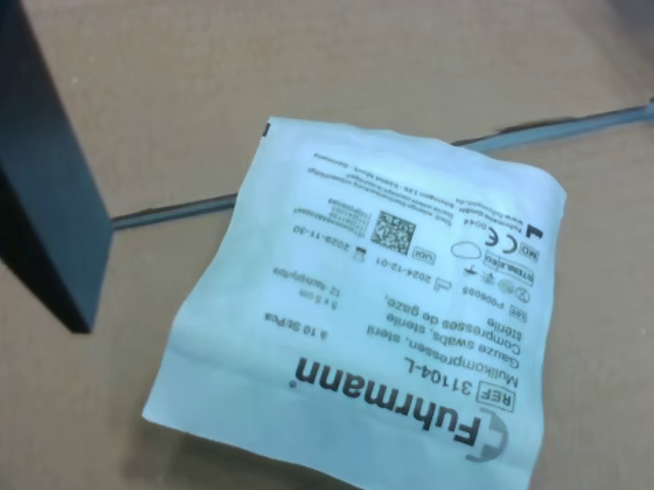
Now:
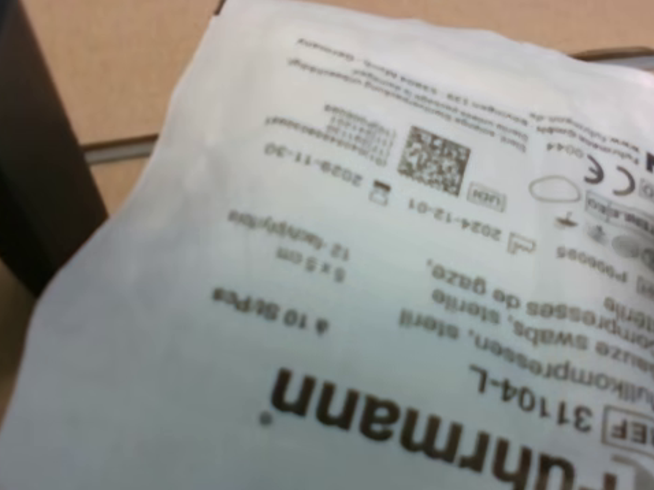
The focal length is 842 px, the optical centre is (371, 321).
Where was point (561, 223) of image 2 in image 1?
[467, 272]
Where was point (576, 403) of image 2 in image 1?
[463, 379]
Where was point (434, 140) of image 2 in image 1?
[394, 219]
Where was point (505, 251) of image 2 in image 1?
[432, 289]
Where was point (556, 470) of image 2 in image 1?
[448, 415]
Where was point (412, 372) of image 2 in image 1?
[372, 361]
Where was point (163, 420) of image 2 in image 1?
[238, 384]
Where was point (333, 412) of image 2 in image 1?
[328, 382]
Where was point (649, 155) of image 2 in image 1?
[529, 226]
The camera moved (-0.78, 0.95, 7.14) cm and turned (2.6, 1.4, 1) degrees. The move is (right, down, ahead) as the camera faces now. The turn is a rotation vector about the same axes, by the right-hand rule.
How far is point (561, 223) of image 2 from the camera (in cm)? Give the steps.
Match in image 1: (467, 272)
Lens distortion: small
Corrected for the turn = (467, 272) rotated by (-2.6, -1.4, -1) degrees = (446, 309)
Shift in x = 446 − 561 = -115 px
Pixels from centre = 446 − 371 = 75 px
Depth = (focal length × move right − pixels from centre × move ahead) ÷ shift = (842 × (-0.78) − 75 × 7.14) ÷ (-115) = (-656.76 − 535.5) ÷ (-115) = -1192.26 ÷ (-115) = 10.4 cm
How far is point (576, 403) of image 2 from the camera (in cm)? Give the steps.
Match in image 1: (463, 379)
Lens distortion: small
Corrected for the turn = (463, 379) rotated by (-2.6, -1.4, -1) degrees = (444, 416)
Shift in x = 444 − 576 = -132 px
Pixels from centre = 444 − 371 = 73 px
Depth = (focal length × move right − pixels from centre × move ahead) ÷ shift = (842 × (-0.78) − 73 × 7.14) ÷ (-132) = (-656.76 − 521.22) ÷ (-132) = -1177.98 ÷ (-132) = 8.9 cm
